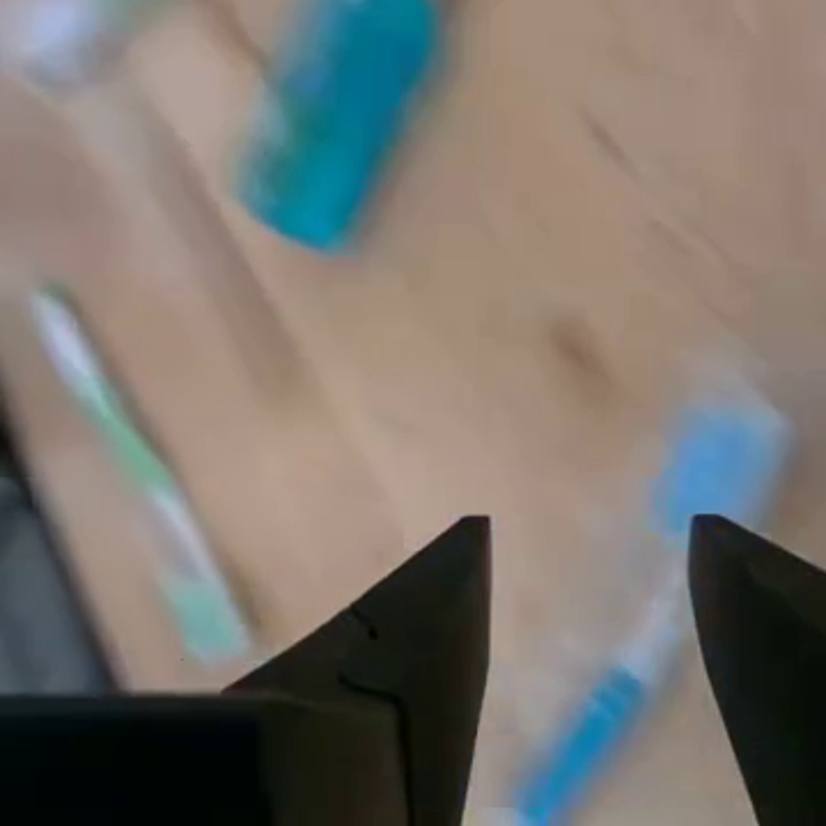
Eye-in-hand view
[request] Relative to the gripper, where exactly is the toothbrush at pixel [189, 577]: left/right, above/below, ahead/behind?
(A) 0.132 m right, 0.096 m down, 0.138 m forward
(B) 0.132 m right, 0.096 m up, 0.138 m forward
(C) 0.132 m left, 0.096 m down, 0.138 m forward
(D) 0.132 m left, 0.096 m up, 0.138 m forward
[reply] (C) 0.132 m left, 0.096 m down, 0.138 m forward
